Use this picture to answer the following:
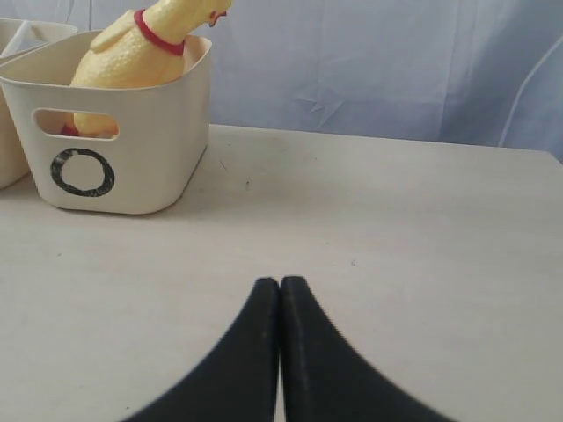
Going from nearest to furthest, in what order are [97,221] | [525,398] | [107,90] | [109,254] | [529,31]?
[525,398] → [107,90] → [109,254] → [97,221] → [529,31]

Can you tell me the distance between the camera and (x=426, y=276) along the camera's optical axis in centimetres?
40.8

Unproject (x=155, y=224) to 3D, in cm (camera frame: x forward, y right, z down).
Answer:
(45.7, -13.2, 3.3)

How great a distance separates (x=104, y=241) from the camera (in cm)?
42.9

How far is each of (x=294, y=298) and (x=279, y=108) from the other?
2.405ft

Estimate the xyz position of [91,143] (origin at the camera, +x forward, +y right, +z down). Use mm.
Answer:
(416, -179, -47)

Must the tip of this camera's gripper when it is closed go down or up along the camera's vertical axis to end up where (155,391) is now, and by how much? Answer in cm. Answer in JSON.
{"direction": "down", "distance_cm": 10.3}

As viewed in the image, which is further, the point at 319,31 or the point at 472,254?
the point at 319,31

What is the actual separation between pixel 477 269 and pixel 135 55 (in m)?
0.373

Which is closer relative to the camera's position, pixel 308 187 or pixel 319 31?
pixel 308 187

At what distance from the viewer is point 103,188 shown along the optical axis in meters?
0.445

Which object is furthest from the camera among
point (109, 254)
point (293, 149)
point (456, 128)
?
point (456, 128)

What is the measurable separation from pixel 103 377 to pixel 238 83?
0.596 meters

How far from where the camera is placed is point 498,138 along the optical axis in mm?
782

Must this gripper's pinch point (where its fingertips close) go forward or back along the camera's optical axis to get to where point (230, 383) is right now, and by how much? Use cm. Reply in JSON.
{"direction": "back", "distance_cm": 5.1}

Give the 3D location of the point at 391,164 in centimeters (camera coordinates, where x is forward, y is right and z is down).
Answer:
(60.5, 15.4, -3.9)

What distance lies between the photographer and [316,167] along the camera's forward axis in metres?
0.586

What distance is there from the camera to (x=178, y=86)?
1.372ft

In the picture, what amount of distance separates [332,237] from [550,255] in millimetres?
220

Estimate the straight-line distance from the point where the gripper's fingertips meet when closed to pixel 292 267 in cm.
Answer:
29.2

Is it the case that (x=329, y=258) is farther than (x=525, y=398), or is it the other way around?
(x=329, y=258)

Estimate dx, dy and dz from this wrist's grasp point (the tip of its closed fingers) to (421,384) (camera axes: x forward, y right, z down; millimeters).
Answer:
(190, 101, 104)

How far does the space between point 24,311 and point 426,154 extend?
531mm

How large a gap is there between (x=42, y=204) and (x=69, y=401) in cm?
25.9

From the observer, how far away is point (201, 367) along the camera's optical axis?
0.245ft

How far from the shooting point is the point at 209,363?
0.076 metres

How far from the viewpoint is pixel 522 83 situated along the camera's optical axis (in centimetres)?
73.2
